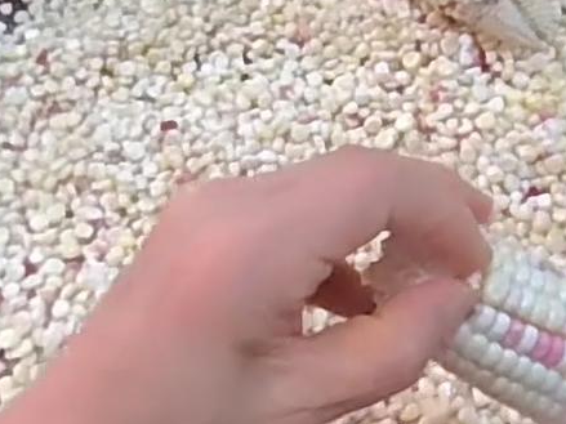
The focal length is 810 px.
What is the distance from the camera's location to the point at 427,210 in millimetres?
188

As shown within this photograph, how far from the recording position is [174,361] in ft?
0.587

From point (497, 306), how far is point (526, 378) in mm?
22

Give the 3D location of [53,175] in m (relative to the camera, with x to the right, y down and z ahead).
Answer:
(-0.126, -0.022, 0.479)

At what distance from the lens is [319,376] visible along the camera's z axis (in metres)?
0.186

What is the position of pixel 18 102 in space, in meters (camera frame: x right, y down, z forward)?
(-0.157, -0.068, 0.514)

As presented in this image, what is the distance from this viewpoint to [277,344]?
0.603 ft

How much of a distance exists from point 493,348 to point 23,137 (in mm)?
366

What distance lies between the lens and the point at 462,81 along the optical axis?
455 millimetres

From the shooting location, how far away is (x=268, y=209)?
0.178 m

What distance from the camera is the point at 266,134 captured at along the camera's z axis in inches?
18.30

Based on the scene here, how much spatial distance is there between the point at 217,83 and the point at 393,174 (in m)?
0.336

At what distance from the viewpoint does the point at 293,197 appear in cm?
17.9

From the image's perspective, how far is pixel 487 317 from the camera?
0.668 ft

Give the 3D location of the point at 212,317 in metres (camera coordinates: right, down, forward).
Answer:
(-0.014, 0.021, 0.176)
